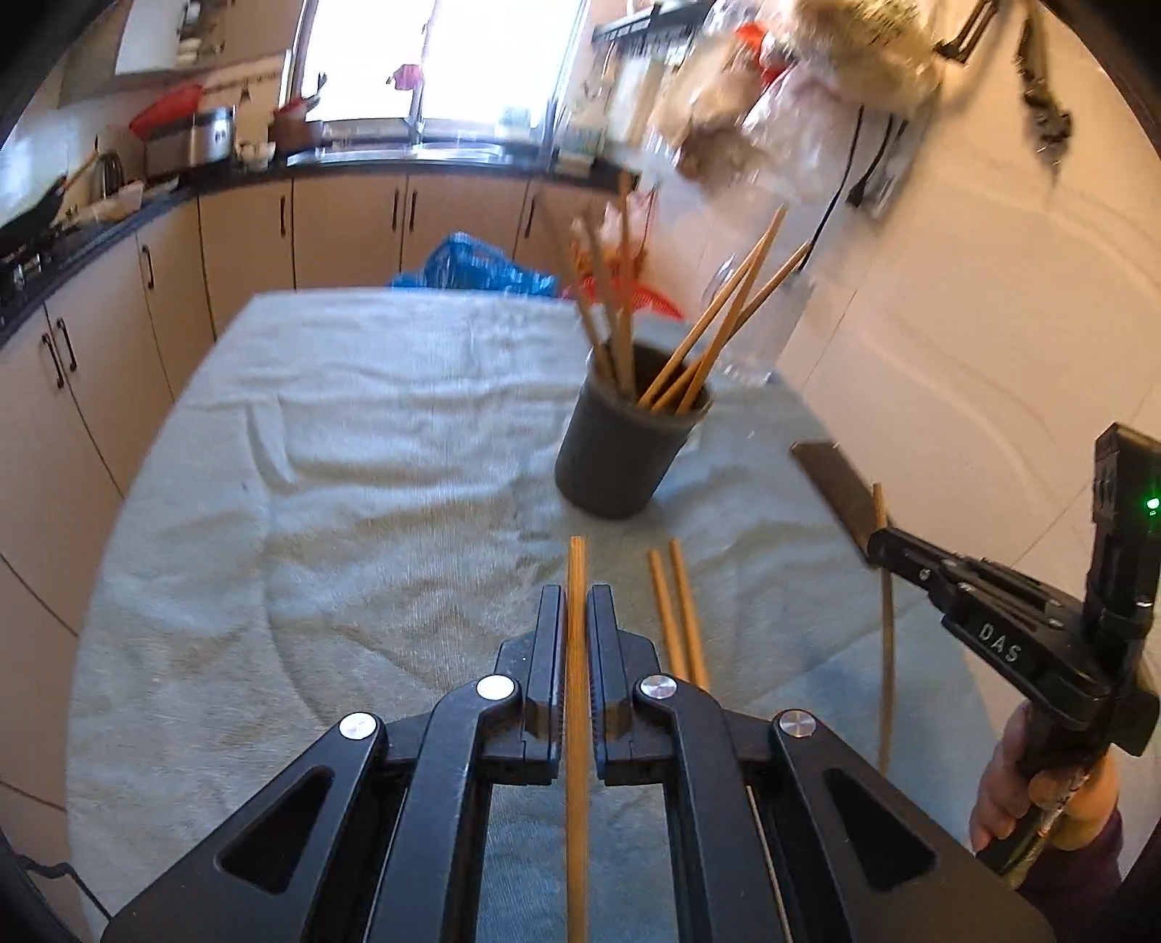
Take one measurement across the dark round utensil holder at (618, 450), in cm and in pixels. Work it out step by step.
True span ≈ 12.3 cm
Opposite edges: (571, 502), (668, 352)
Span in pixels = sqrt((668 - 571)^2 + (502 - 352)^2) = 179 px
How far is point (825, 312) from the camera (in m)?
0.613
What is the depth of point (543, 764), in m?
0.067
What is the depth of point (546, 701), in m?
0.078
